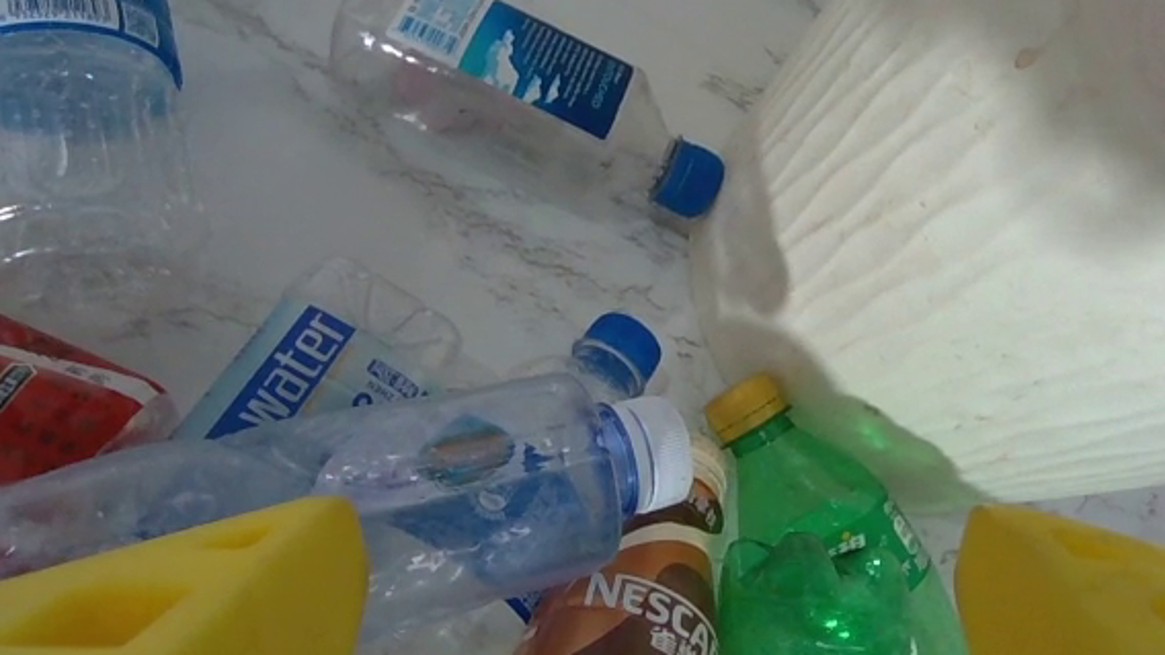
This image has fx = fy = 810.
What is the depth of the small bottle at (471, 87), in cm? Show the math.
True size ≈ 16.4 cm
Edges: (336, 24), (714, 200)
Size in the image = √((714 - 336)² + (200 - 24)²) = 417 px
Depth = focal length · true size / size in the image = 810 · 16.4 / 417 = 31.9 cm
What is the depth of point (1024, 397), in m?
0.238
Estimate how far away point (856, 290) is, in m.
0.264
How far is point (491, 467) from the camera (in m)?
0.192
